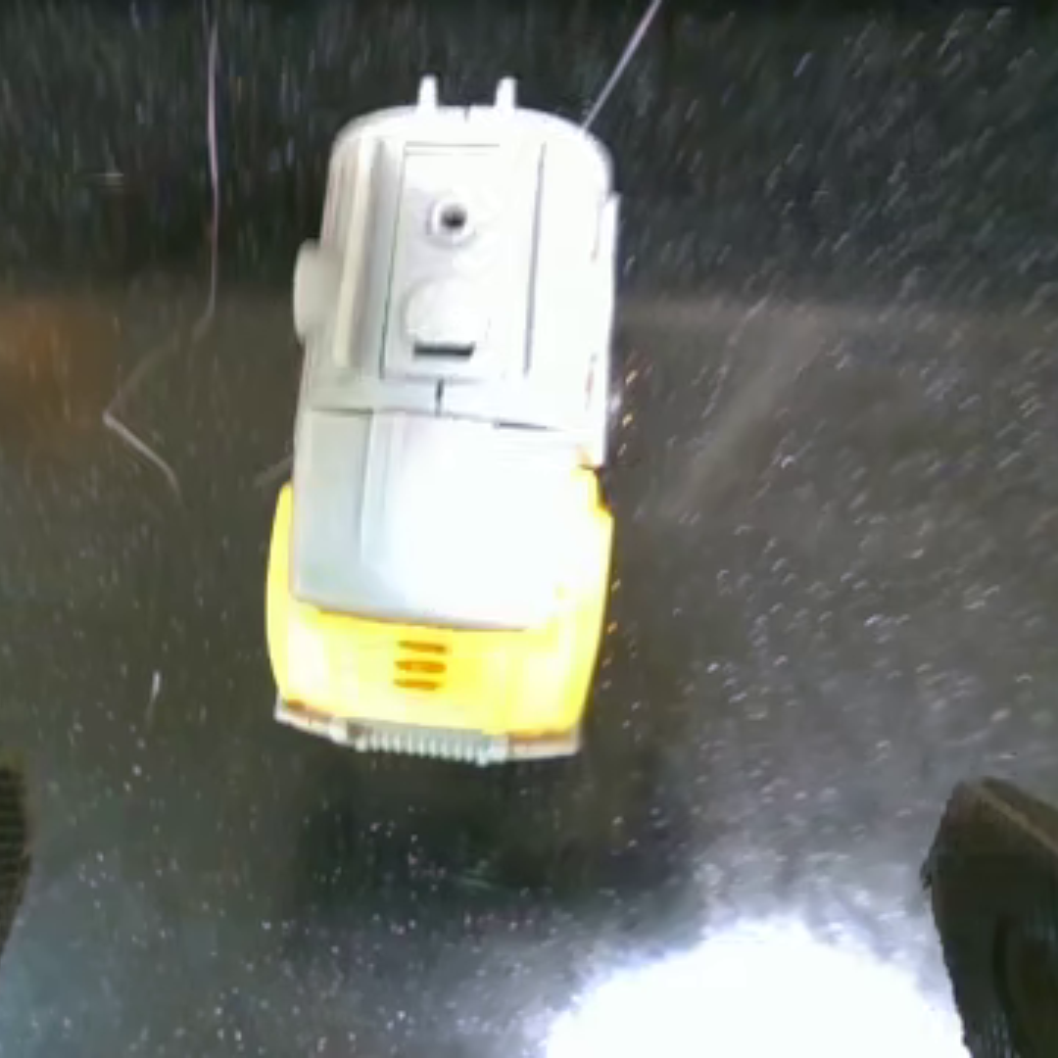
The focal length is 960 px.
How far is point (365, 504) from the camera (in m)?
0.14
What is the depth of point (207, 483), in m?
0.21
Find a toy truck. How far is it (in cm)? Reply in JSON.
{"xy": [448, 442], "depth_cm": 13.7}
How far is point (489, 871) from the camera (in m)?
0.19
